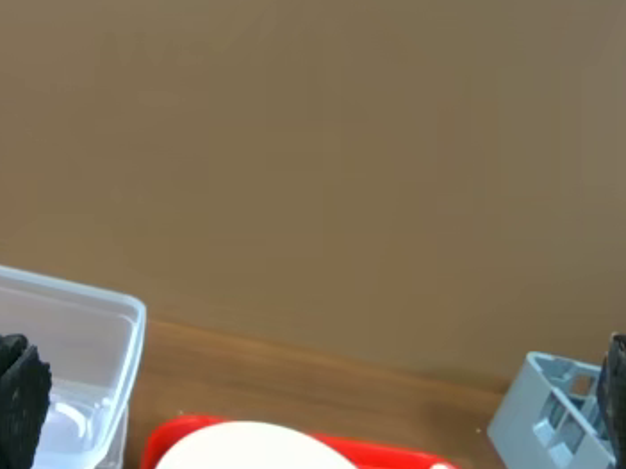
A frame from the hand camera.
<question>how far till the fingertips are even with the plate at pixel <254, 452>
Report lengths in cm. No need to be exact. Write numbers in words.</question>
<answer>Twenty-five centimetres</answer>
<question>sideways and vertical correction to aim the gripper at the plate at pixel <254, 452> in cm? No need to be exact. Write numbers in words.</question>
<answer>Left by six centimetres, down by thirty-five centimetres</answer>
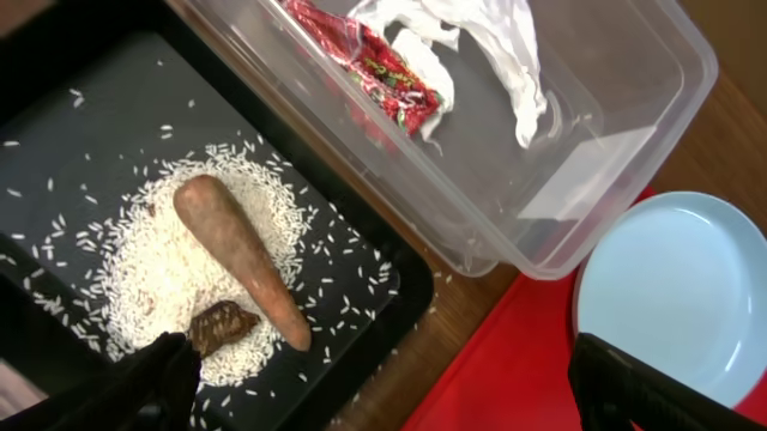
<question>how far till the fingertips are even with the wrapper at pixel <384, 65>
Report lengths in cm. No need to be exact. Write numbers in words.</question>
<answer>Twenty-one centimetres</answer>
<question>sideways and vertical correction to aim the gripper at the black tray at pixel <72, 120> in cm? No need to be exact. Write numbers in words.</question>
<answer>Left by nineteen centimetres, up by two centimetres</answer>
